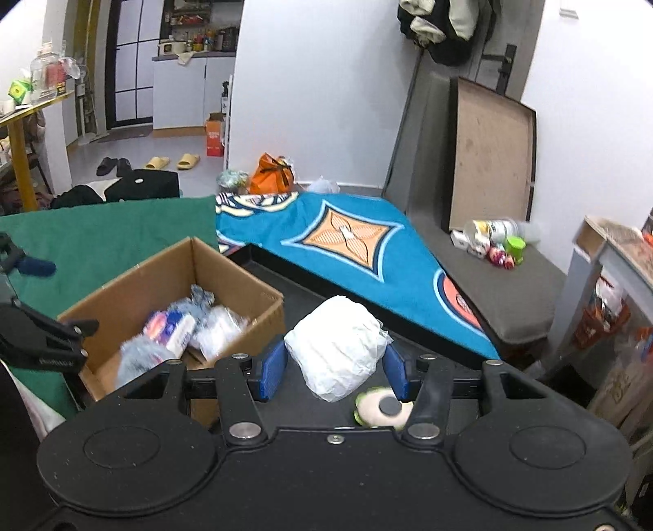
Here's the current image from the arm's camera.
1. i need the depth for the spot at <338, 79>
Looks like 1296 mm.
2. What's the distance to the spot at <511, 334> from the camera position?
Estimated at 454 mm.
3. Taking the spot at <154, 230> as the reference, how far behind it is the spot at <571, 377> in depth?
The gap is 76 mm.
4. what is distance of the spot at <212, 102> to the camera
Looks like 2135 mm.
